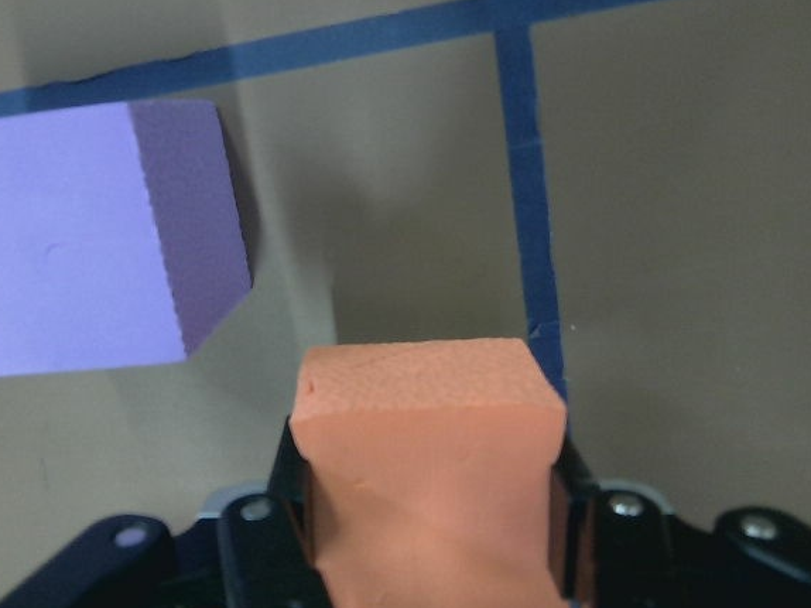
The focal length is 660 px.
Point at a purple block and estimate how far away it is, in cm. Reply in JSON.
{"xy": [77, 235], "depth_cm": 14.9}
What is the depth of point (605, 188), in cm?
19.2
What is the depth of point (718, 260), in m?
0.194
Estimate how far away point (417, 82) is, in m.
0.189
